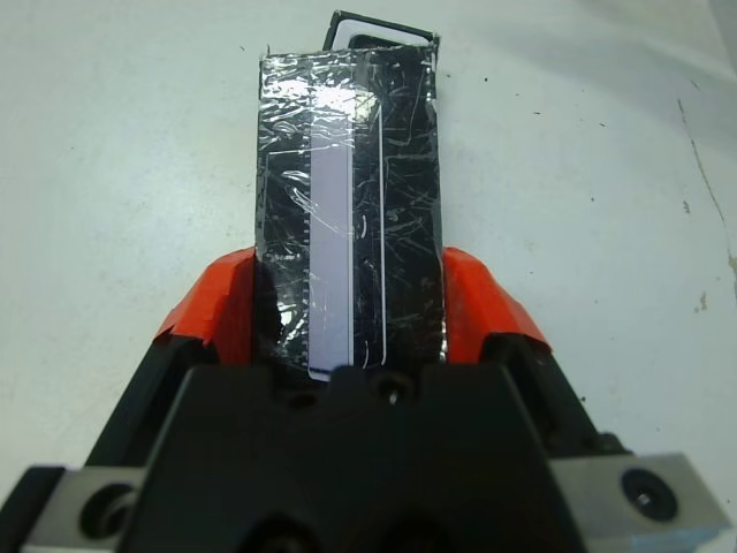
Calculate the distance from the spot at pixel x=189, y=161 to the spot at pixel x=507, y=198.
A: 23.4 cm
B: 13.4 cm
B
Which of the spot at pixel x=507, y=198 and the spot at pixel x=279, y=181 is at the greater distance from the camera?
A: the spot at pixel x=507, y=198
B: the spot at pixel x=279, y=181
A
I'm checking: the spot at pixel x=554, y=326 further than 5.9 cm from the camera?
A: No
B: Yes
B
what is distance between the spot at pixel x=83, y=373 and the spot at pixel x=279, y=181
A: 8.8 cm
B: 17.7 cm
A
